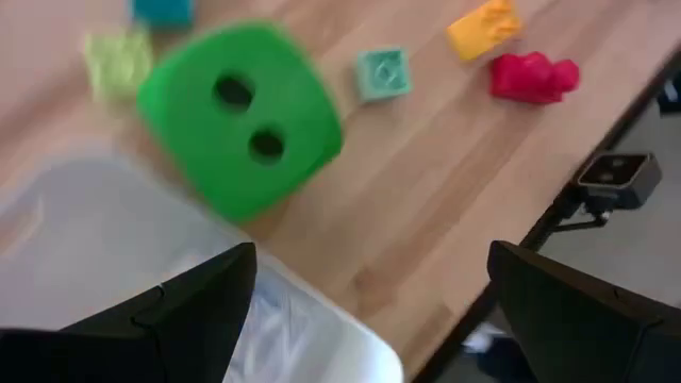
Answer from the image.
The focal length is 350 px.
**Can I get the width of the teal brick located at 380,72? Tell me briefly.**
0.04 m, roughly.

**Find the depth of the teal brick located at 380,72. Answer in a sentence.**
It's 0.24 m away.

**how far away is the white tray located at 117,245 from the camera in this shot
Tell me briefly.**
0.21 m.

